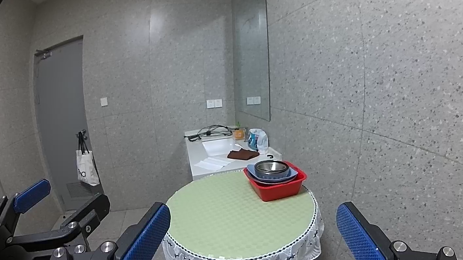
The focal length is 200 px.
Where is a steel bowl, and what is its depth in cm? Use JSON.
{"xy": [277, 170], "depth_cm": 77.7}
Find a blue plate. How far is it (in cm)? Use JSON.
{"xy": [293, 173], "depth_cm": 80.6}
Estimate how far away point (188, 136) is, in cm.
203.7
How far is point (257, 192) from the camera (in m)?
0.788
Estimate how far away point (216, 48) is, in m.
2.004
